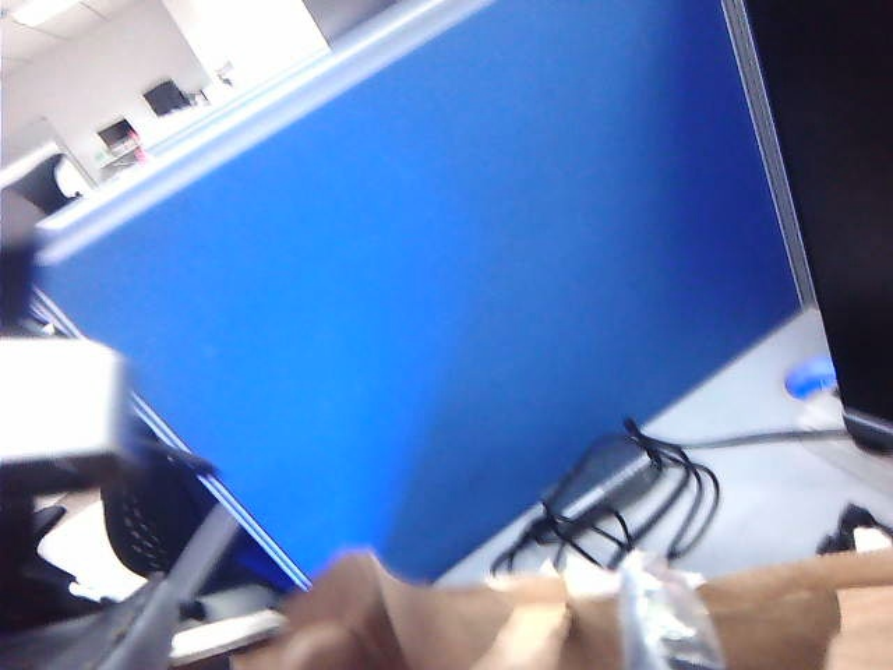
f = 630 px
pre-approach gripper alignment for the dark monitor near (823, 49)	right: 161 millimeters, up: 43 millimeters
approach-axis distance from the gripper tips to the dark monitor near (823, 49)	235 millimeters
